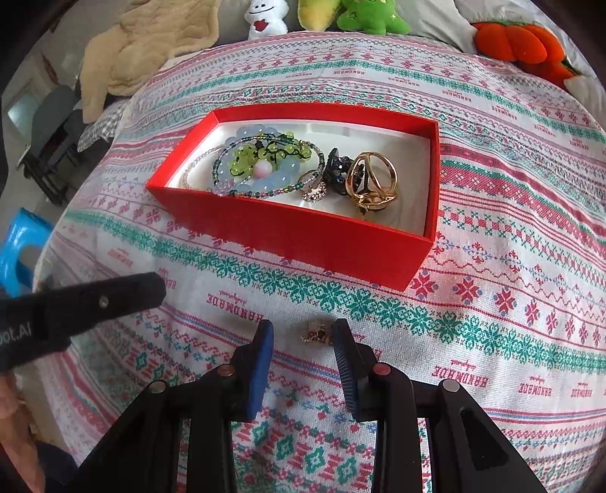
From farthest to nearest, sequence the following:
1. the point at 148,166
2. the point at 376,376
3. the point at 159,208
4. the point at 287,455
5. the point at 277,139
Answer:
the point at 148,166
the point at 159,208
the point at 277,139
the point at 287,455
the point at 376,376

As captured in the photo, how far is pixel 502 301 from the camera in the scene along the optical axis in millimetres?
102

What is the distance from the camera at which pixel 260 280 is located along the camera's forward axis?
140mm

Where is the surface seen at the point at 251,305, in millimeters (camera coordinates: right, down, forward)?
(-32, 23, 137)

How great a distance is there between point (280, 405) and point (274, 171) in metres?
0.13

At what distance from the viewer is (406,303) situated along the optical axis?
120 mm

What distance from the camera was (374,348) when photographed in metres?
0.11

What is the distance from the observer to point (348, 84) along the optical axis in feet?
0.70

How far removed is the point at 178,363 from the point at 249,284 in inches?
2.90

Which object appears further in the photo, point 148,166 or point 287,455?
point 148,166

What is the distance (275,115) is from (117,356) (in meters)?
0.23

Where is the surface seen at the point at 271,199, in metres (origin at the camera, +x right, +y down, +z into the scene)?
(-0.018, -0.037, 0.126)

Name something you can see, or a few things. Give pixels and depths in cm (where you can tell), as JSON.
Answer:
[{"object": "beige blanket", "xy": [151, 49]}, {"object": "blue stool", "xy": [19, 247]}, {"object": "red box", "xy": [287, 231], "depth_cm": 11.5}, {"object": "small gold earring", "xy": [315, 332], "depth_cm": 12.4}]

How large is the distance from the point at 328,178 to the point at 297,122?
0.07 m

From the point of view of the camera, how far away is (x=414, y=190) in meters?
0.11

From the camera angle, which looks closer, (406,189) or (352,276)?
(406,189)

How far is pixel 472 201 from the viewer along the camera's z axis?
0.457 ft

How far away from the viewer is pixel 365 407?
0.07 m
